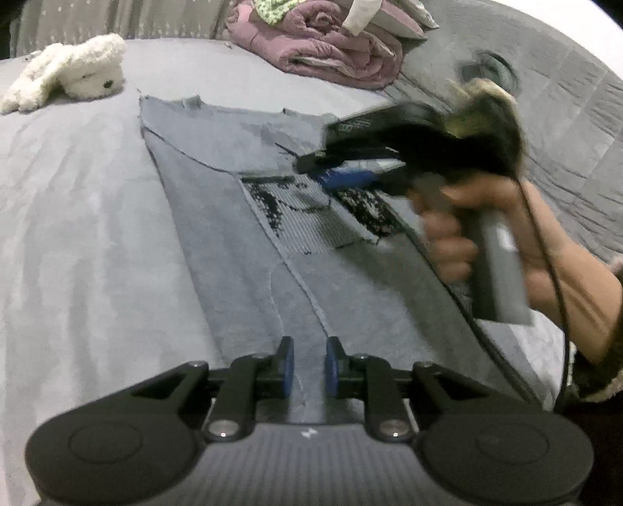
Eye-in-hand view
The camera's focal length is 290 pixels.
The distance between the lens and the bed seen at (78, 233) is 154mm.
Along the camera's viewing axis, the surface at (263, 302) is 177mm out.
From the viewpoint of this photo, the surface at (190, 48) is 723mm away.
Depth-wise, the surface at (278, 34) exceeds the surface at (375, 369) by 626mm.
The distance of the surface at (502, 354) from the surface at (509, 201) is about 163mm.
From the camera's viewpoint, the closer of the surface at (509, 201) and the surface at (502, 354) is the surface at (509, 201).
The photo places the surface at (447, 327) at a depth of 226mm.
